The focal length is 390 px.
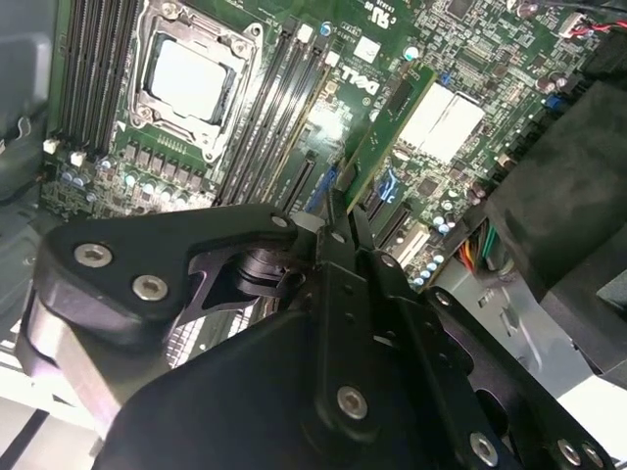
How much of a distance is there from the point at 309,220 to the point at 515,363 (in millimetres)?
78

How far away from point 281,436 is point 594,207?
18.8 cm

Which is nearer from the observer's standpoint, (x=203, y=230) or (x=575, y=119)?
(x=203, y=230)

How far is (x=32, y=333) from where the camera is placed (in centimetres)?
7.5

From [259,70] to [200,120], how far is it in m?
0.054

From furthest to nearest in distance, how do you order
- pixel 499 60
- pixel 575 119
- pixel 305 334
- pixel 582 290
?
pixel 499 60, pixel 575 119, pixel 582 290, pixel 305 334

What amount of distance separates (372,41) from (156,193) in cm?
19.7

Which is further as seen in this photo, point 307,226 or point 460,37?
point 460,37

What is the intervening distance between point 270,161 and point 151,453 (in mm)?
248

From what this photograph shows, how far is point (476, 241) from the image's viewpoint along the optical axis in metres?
0.277

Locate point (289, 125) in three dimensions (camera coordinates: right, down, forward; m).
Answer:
(-0.016, -0.074, 0.270)

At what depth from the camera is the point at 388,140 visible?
153 millimetres

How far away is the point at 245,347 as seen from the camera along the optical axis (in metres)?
0.075

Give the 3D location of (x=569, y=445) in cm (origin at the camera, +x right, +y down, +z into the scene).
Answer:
(5.6, 4.7, 8.4)

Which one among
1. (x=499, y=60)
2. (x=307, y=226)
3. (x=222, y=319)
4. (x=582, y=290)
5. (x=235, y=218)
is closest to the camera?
(x=235, y=218)

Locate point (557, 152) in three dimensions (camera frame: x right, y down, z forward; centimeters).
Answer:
(13.9, -4.5, 21.7)

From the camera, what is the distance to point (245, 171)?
29.2cm

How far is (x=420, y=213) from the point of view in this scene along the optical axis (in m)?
0.301

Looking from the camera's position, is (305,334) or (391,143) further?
(391,143)

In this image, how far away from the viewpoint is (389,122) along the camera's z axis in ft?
0.519

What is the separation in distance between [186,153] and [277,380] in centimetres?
25.0

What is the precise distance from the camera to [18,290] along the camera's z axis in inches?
10.27

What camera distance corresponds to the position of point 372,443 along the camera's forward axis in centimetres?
6.6
